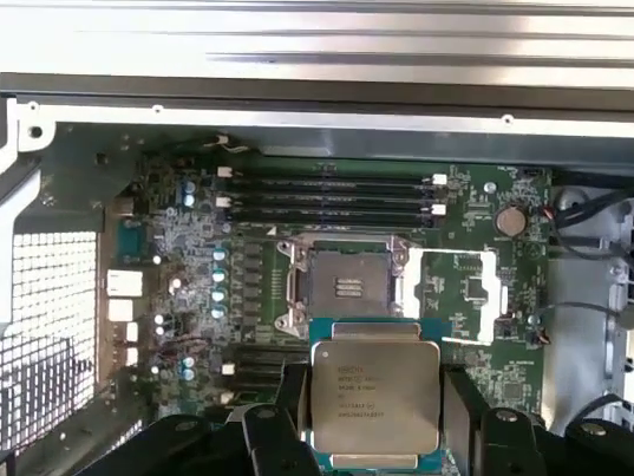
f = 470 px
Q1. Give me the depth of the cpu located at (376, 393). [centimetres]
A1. 15.5 cm

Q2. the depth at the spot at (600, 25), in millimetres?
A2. 342 mm

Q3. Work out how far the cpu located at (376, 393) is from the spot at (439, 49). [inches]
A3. 11.3 in

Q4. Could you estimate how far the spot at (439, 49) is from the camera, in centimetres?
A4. 35.0 cm

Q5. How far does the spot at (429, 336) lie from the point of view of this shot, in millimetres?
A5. 161 mm

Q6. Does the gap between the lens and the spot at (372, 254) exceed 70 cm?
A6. no

